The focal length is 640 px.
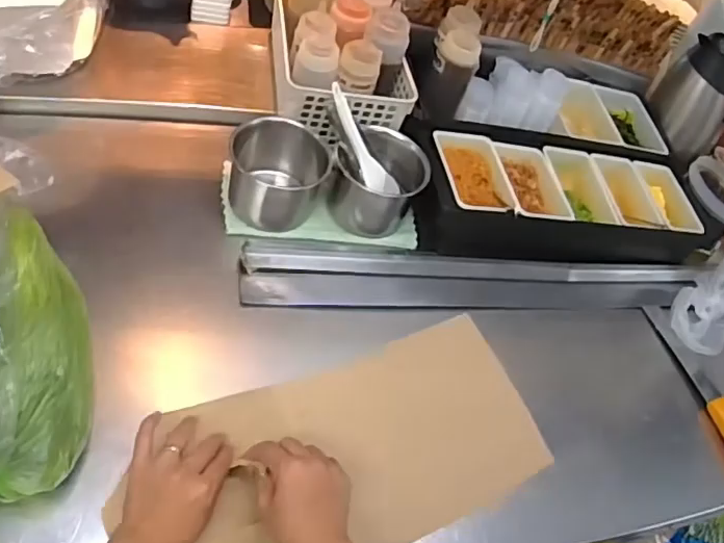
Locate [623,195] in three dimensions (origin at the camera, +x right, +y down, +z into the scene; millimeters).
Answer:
(419, -108, 940)

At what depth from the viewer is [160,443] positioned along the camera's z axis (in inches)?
20.05

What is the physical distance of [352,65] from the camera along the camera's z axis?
2.486 feet

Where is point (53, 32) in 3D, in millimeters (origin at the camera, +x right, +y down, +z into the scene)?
(-387, -315, 717)

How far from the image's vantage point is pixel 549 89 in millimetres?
862

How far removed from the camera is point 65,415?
1.611 feet

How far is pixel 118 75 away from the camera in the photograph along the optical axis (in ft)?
2.76

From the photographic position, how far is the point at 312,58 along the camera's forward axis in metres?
0.73

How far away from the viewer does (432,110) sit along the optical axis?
829 millimetres

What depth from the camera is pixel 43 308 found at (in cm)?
51.0

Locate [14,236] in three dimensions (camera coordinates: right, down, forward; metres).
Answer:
(-0.331, -0.032, 0.549)

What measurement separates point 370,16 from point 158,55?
33.1cm

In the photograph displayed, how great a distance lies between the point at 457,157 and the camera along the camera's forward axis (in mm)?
847
